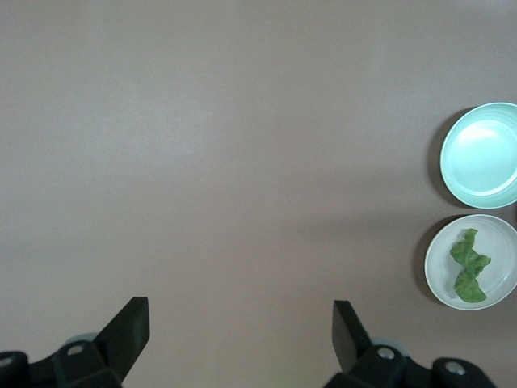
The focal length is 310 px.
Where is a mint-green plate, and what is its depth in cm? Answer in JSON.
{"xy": [478, 158], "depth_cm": 59.7}
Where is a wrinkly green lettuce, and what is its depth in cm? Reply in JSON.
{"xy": [467, 288], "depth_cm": 62.8}
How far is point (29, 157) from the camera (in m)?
0.602
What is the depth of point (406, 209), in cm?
61.9
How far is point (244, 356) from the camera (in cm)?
66.5
